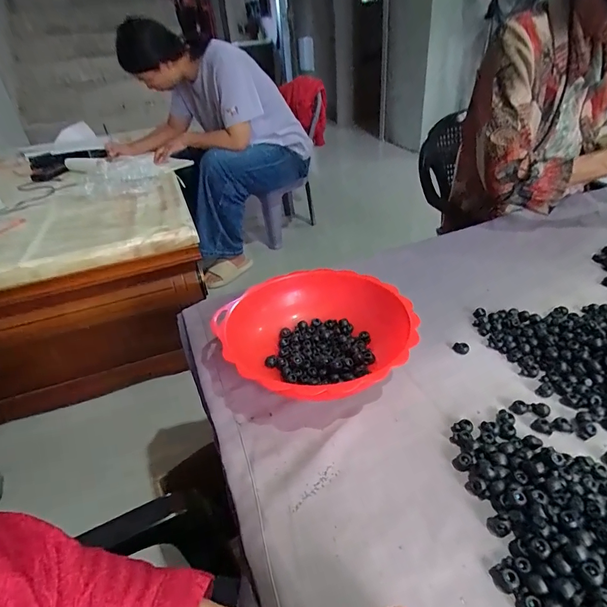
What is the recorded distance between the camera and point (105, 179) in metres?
1.482

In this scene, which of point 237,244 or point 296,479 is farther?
point 237,244

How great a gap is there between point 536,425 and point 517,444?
1.77 inches

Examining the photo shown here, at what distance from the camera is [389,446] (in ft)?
1.419

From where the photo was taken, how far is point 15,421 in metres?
1.218

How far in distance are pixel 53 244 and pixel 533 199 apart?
1.165 metres

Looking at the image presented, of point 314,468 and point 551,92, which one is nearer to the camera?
point 314,468

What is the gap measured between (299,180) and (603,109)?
128.9 cm

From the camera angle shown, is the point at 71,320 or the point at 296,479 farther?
the point at 71,320

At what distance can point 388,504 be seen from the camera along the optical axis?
0.380m

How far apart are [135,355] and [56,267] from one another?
1.316ft

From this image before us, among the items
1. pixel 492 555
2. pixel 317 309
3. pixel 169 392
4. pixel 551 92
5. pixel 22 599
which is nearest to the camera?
pixel 22 599

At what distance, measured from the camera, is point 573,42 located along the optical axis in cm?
79.3

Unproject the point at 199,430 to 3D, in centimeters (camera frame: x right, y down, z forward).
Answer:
(-28.9, 35.4, 111.1)

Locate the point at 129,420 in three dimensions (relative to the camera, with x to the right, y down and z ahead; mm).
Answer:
(-559, 376, 1286)

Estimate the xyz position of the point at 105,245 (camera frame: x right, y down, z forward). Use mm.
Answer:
(-511, -149, 1032)

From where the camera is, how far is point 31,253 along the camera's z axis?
3.466ft

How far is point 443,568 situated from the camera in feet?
1.096

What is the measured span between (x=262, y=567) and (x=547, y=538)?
0.787ft

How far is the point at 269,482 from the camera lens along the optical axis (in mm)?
401

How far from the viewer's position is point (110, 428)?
127.4cm

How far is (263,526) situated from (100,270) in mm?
895

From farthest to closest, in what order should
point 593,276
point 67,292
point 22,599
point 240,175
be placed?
1. point 240,175
2. point 67,292
3. point 593,276
4. point 22,599
